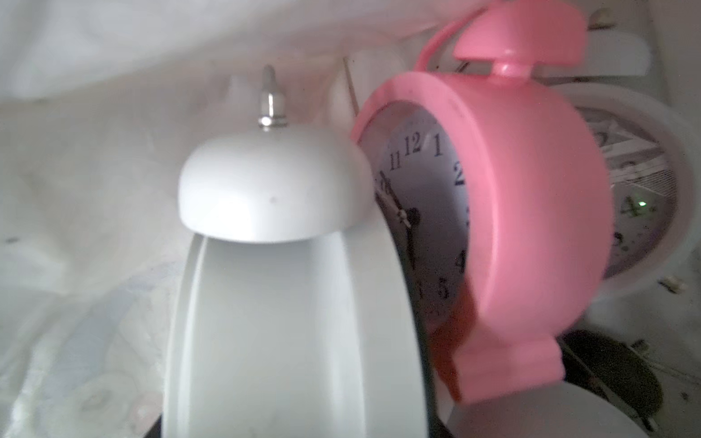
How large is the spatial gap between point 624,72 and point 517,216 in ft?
0.502

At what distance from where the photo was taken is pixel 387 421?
63 mm

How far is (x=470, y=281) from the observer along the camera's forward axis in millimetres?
88

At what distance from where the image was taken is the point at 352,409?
64 millimetres

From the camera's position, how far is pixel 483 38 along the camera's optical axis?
9.4 centimetres

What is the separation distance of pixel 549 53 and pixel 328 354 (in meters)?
0.097

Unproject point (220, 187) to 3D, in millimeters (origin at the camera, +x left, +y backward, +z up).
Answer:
(30, -64, 7)

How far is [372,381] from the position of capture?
6.4 cm

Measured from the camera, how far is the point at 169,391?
6.0cm

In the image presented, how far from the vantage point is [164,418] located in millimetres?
58

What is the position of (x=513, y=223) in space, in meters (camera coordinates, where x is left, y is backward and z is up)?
(-0.039, -0.082, -0.001)

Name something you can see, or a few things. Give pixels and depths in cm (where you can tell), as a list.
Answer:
- white twin-bell alarm clock (288, 341)
- pink clock (531, 224): 8.3 cm

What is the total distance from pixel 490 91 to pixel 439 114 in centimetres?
1.4

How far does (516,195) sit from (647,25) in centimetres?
16.7

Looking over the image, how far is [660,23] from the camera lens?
17.6 centimetres
